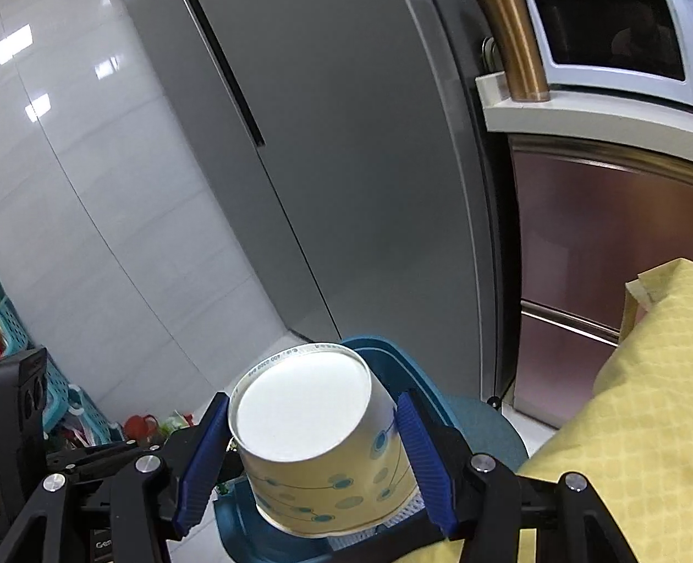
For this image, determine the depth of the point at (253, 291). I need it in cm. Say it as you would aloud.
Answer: one hundred thirty centimetres
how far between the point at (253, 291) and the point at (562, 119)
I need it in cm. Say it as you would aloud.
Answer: one hundred eighteen centimetres
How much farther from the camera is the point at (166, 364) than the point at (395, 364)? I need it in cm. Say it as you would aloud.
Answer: seventy-eight centimetres
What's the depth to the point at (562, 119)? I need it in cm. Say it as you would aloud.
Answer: thirty-seven centimetres
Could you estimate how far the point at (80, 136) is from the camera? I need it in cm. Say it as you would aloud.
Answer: seventy-four centimetres
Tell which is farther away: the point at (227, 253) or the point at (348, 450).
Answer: the point at (227, 253)
